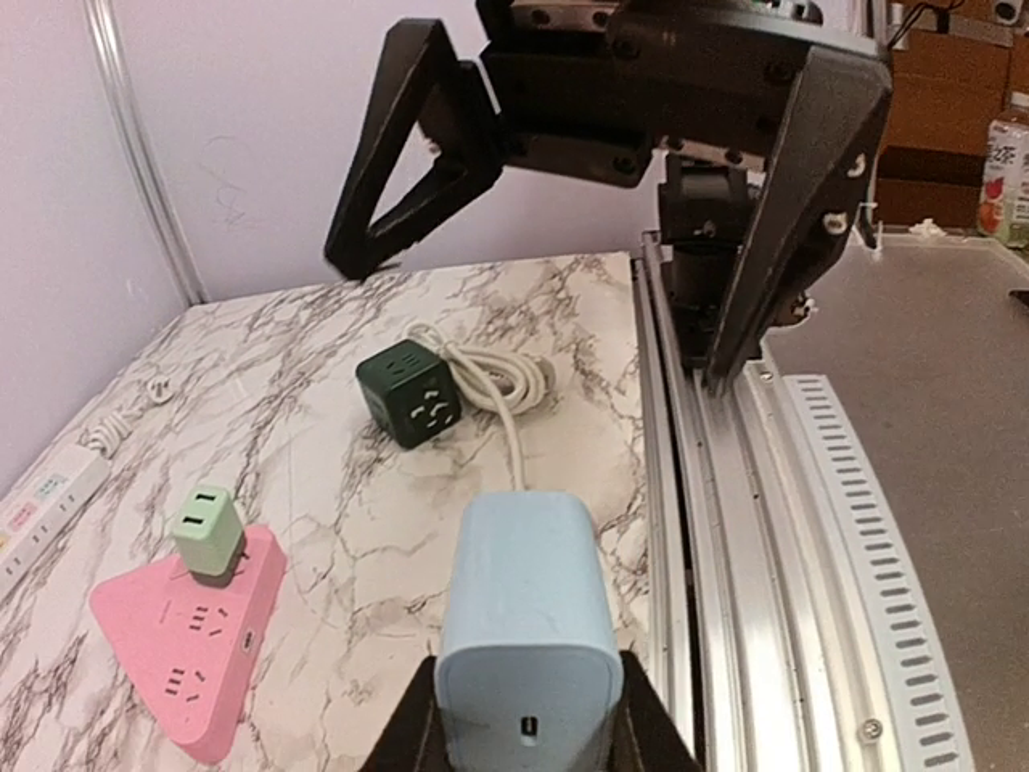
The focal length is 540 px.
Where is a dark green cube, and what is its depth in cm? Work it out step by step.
Position in the image: (409, 386)
Edge pixels: (389, 349), (433, 437)
Span in pixels = √((433 − 389)² + (437 − 349)²) = 98 px
Real span ≈ 7.4 cm
Depth = focal length × real span ÷ span in pixels = 540 × 7.4 ÷ 98 = 40.8 cm
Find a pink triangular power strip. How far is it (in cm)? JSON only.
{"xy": [184, 636], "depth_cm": 24.1}
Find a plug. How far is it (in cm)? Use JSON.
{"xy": [209, 529], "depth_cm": 25.0}
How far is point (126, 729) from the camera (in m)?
0.223
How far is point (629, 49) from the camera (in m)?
0.119
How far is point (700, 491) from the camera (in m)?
0.324
